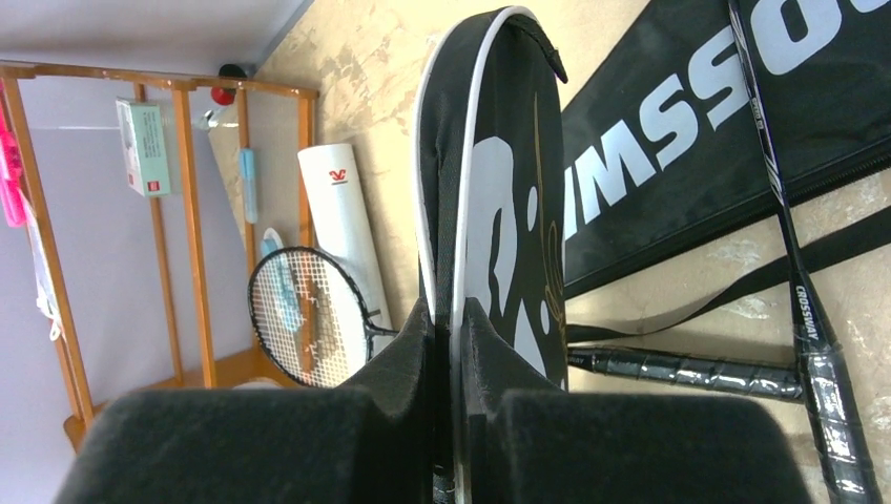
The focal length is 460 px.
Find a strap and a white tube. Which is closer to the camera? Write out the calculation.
Strap: at (858, 238), depth ≈ 27.8 cm
White tube: at (329, 172), depth ≈ 53.0 cm
Comparison: 27.8 < 53.0
Closer to the camera: strap
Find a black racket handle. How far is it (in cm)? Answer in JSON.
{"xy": [750, 378], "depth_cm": 31.3}
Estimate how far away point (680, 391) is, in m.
0.34
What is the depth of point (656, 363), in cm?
34.9
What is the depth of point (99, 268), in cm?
70.7
